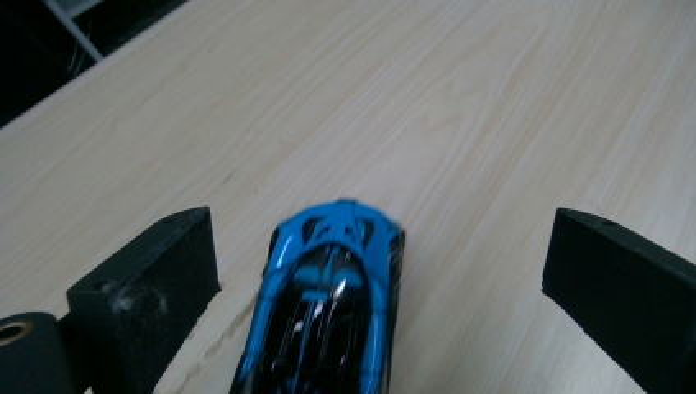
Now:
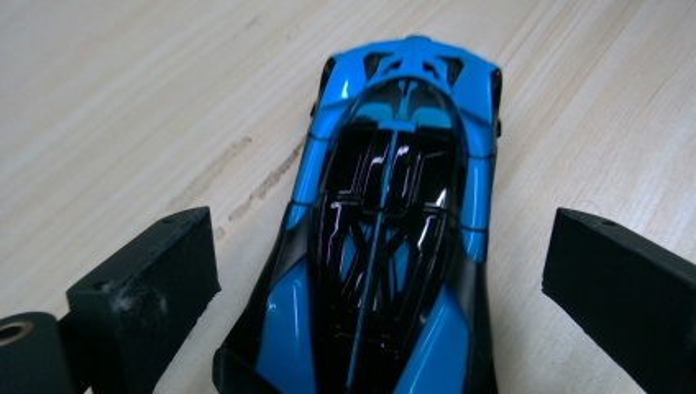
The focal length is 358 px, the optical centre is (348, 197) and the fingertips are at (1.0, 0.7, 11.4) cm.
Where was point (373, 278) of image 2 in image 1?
out of view
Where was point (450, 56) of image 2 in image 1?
[367, 219]
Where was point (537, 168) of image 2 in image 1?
[443, 296]
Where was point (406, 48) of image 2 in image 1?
[335, 212]
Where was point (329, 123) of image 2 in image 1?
[274, 284]
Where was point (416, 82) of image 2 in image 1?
[337, 248]
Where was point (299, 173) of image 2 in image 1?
[251, 326]
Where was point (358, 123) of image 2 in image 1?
[291, 290]
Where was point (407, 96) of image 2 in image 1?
[330, 261]
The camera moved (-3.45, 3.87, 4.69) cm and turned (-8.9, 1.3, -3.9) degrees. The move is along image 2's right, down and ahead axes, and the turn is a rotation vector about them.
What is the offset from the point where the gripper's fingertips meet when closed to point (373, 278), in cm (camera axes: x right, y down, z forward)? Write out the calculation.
Same point in image 1: out of view, so can't triangulate
Depth ~ 9.6 cm
Right of the camera = (x - centre x) * depth / focal length = (373 - 348) * 9.6 / 358 = 0.7 cm
Down from the camera = (y - centre y) * depth / focal length = (278 - 197) * 9.6 / 358 = 2.2 cm
From the fingertips = (right, down, depth) - fingertips = (0.7, 2.2, 9.6) - (1.0, 0.7, 11.4) = (-0.3, 1.5, -1.8) cm
Would the fingertips close on that exact spot? yes
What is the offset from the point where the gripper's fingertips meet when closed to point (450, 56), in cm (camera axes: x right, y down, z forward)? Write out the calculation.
Same point in image 1: (367, 219)
Lens distortion: small
With the camera's turn undone = (367, 219) rotated by (8.9, -1.3, 3.9) degrees = (359, 164)
Parallax in y = 164 - 56 = 108 px
Pixels from centre = 164 - 197 = -33 px
Depth = (focal length * move down - pixels from centre * move ahead) / parallax = (358 * 3.87 - (-33) * 4.69) / 108 = (1385.46 - (-154.77)) / 108 = 1540.23 / 108 = 14.3 cm
Right of the camera = (x - centre x) * depth / focal length = (450 - 348) * 14.3 / 358 = 4.1 cm
Down from the camera = (y - centre y) * depth / focal length = (56 - 197) * 14.3 / 358 = -5.6 cm
From the fingertips = (right, down, depth) - fingertips = (4.1, -5.6, 14.3) - (1.0, 0.7, 11.4) = (3.1, -6.3, 2.9) cm
Would the fingertips close on that exact spot? no
